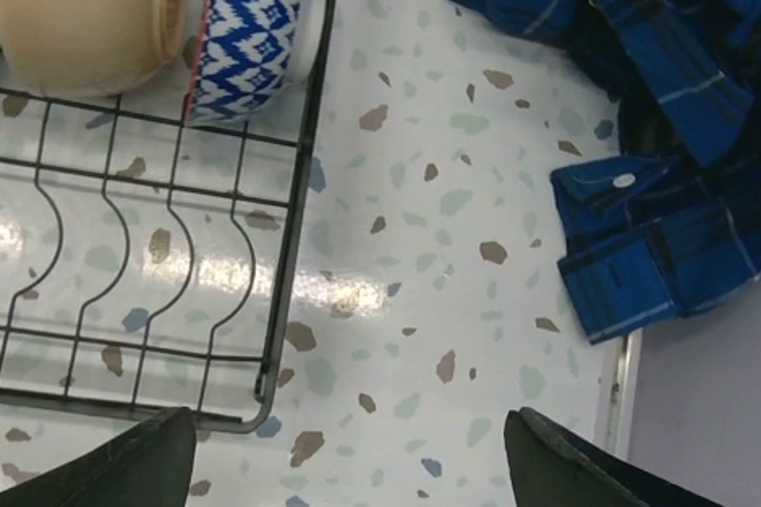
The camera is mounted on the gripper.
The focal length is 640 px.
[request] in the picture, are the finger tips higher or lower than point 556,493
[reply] higher
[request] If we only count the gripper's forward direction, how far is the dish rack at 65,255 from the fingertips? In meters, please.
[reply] roughly 0.191m
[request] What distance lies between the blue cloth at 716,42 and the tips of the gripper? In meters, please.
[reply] roughly 0.300m
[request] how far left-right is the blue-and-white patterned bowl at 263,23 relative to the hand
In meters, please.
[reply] left 0.039m
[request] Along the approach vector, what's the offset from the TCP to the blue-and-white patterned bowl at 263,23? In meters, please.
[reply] roughly 0.206m
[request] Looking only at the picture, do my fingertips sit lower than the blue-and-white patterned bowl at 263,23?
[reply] yes
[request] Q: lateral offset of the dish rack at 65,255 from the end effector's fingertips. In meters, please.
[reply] left 0.164m
